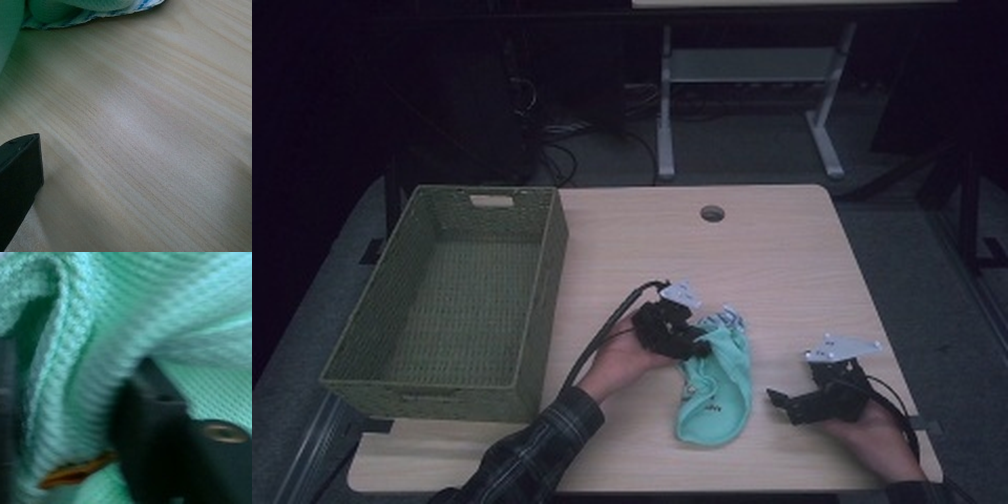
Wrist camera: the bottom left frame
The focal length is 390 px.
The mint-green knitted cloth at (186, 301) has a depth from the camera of 0.087 meters.
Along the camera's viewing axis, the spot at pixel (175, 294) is 0.087 meters out.
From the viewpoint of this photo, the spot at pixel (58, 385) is 0.087 meters away.
